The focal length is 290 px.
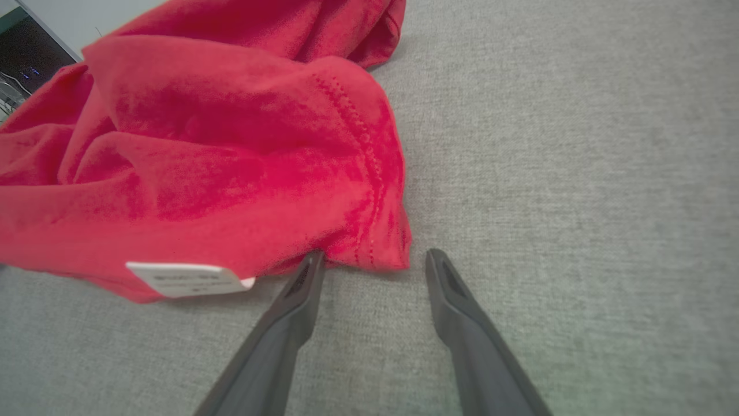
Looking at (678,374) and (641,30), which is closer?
(678,374)

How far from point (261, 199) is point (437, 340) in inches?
3.39

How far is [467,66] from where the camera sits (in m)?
0.143

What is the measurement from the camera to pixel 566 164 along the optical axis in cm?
9.9

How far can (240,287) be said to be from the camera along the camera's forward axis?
10.1cm

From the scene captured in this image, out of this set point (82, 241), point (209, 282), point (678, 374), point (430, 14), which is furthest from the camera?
point (430, 14)

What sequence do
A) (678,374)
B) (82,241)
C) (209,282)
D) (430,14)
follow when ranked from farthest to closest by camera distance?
1. (430,14)
2. (82,241)
3. (209,282)
4. (678,374)

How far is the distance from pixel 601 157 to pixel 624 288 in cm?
4.7

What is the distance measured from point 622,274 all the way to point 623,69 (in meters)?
0.094

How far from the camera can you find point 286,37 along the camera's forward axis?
5.15 inches

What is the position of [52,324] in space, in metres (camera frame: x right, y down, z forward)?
(-0.174, 0.053, 0.149)

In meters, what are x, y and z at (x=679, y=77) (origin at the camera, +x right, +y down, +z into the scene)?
(0.124, -0.060, 0.104)

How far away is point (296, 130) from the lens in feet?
0.355

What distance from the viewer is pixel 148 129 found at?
0.387 feet

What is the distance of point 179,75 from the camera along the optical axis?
10.3 centimetres

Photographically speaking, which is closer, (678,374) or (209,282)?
(678,374)

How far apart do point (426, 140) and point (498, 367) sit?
0.303ft

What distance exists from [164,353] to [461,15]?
0.793ft

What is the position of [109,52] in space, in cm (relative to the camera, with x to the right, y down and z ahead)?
(-10.0, -6.9, 10.6)

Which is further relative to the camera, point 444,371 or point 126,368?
point 126,368

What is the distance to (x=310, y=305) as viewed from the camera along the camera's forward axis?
85 mm

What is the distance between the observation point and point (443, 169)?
114mm
